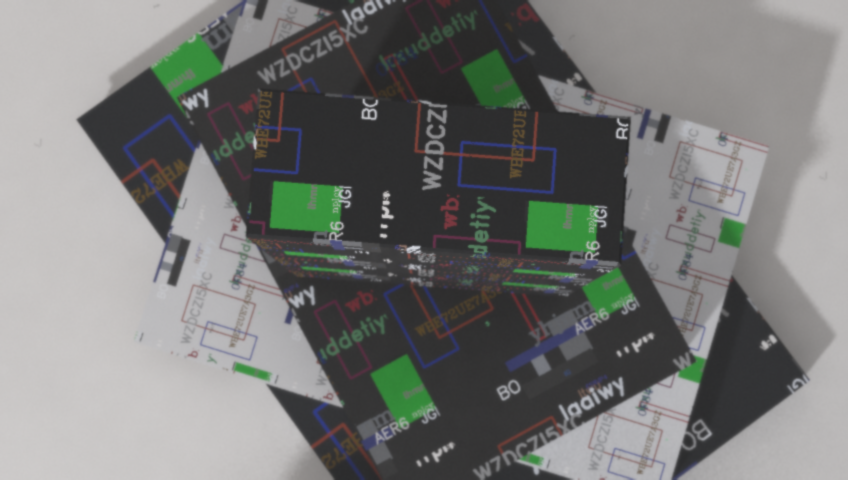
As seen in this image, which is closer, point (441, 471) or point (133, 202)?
point (441, 471)

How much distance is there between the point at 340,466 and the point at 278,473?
2.9cm

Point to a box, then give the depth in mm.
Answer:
(437, 192), 417 mm

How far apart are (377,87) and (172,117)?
3.75 inches

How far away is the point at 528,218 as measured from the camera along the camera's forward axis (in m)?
0.416

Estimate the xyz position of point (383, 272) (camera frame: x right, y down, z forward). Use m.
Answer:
(-0.013, 0.010, 0.521)

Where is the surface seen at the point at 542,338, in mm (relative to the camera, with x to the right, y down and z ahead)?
(42, 35, 582)

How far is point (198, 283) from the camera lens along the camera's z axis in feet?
2.004

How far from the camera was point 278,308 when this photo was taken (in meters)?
0.610

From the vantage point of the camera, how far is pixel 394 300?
1.913 feet

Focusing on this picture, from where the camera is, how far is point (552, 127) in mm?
418

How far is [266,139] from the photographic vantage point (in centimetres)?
41.8

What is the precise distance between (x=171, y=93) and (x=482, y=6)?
13.1cm

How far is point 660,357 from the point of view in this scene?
0.581 metres

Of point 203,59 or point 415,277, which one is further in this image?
point 203,59

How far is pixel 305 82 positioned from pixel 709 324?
0.567 ft

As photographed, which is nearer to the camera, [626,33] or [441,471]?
[441,471]

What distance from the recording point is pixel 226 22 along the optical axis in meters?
0.642
